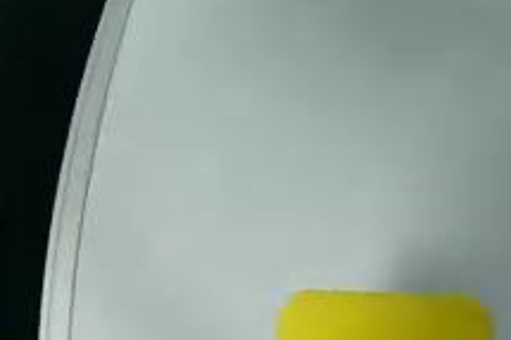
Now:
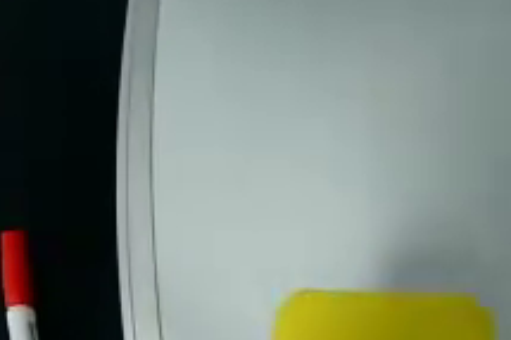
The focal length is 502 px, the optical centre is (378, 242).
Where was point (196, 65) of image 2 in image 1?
[150, 82]
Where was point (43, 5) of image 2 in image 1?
[35, 0]
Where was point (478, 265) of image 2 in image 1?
hidden
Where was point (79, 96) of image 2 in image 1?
[45, 96]
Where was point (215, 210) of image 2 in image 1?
[137, 231]
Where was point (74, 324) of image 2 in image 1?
[3, 314]
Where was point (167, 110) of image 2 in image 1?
[115, 124]
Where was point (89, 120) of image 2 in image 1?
[48, 121]
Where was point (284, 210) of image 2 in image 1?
[200, 242]
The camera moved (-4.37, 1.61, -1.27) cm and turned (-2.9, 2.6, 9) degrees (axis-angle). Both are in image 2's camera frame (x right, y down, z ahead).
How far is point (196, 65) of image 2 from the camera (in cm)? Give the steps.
In image 1: (150, 82)
Lens distortion: too large to triangulate
Depth ≈ 22.0 cm
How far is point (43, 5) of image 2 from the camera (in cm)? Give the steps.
In image 1: (35, 0)
Lens distortion: too large to triangulate
Depth ≈ 22.4 cm
